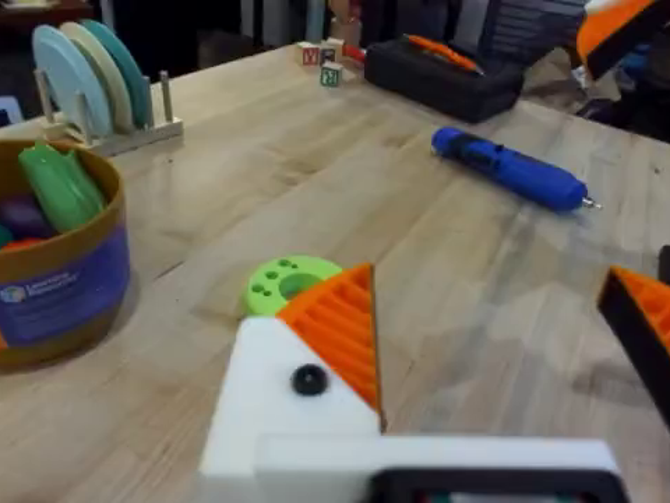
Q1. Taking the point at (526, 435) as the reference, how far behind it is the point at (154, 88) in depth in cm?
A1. Around 40.8 centimeters

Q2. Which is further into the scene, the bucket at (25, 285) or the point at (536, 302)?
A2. The point at (536, 302)

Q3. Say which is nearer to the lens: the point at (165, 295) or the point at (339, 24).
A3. The point at (165, 295)

